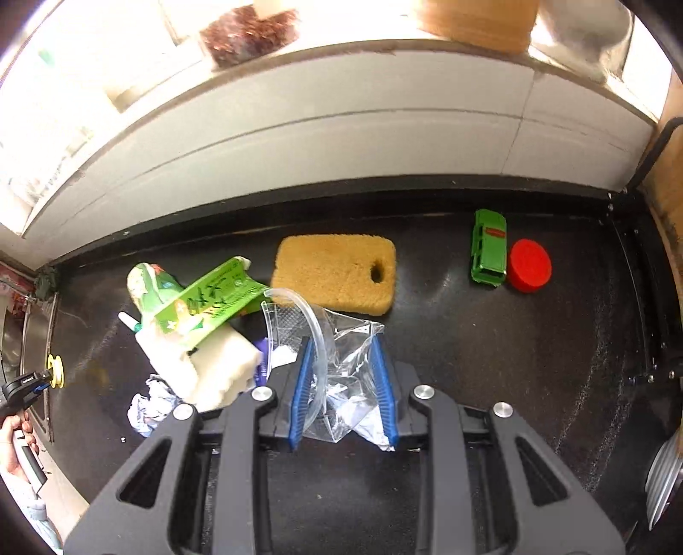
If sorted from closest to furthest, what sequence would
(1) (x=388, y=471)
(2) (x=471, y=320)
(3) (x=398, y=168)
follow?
(1) (x=388, y=471), (2) (x=471, y=320), (3) (x=398, y=168)

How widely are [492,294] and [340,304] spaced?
0.442ft

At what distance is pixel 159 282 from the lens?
20.3cm

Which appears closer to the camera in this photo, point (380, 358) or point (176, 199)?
point (380, 358)

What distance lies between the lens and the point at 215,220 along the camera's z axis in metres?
0.270

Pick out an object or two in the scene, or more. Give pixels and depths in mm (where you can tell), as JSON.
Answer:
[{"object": "red round lid", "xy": [529, 265], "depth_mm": 192}, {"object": "crushed clear plastic cup", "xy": [337, 354]}]

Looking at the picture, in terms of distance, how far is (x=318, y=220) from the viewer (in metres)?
0.251

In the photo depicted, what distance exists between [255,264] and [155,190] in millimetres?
176

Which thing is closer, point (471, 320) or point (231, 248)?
point (471, 320)

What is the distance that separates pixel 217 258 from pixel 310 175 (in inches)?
5.12

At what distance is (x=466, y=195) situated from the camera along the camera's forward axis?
242 mm

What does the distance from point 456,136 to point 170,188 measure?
315 millimetres

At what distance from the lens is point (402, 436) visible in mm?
61

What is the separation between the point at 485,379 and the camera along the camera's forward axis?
0.599ft

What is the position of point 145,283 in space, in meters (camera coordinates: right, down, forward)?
(-0.192, 0.003, 0.201)

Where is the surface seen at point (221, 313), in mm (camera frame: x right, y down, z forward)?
(-91, 25, 181)

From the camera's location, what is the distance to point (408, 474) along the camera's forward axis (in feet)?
0.536

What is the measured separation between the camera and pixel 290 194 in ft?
0.862
